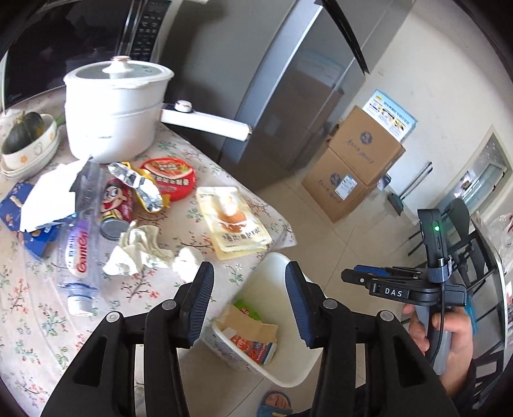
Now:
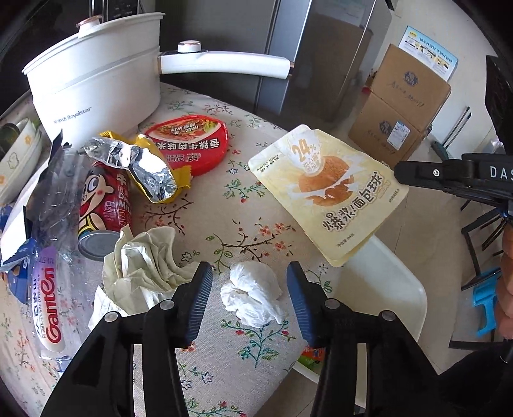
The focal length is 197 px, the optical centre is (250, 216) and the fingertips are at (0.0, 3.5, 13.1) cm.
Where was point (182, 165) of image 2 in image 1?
[164, 193]
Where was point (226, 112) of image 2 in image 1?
[197, 159]
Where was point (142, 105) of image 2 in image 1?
[142, 142]
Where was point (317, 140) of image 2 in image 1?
[237, 200]
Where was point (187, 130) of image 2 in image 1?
[169, 168]
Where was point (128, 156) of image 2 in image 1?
[138, 181]
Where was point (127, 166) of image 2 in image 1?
[136, 187]
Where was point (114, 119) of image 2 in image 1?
[124, 148]
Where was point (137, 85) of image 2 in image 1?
[143, 128]
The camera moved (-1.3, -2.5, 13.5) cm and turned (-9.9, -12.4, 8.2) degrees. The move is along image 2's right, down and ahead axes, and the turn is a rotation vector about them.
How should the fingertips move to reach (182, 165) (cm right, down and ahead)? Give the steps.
Same point in image 1: (164, 193)
Lens distortion: too large to triangulate
Estimated depth ≈ 19.5 cm
Right of the camera ≈ -7.2 cm
Down from the camera ≈ -5.3 cm
From the fingertips = (right, down, depth) − fingertips = (-7.2, -5.3, 19.5) − (0.0, 3.5, 13.1) = (-7.2, -8.8, 6.4) cm
Between the fingers? no
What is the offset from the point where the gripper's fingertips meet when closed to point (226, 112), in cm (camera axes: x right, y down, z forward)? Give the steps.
Same point in image 1: (197, 159)
Lens distortion: too large to triangulate
Estimated depth ≈ 29.0 cm
Right of the camera ≈ -4.0 cm
Down from the camera ≈ -17.0 cm
From the fingertips = (right, down, depth) − fingertips = (-4.0, -17.0, 29.0) − (0.0, 3.5, 13.1) = (-4.0, -20.5, 15.9) cm
Between the fingers? no
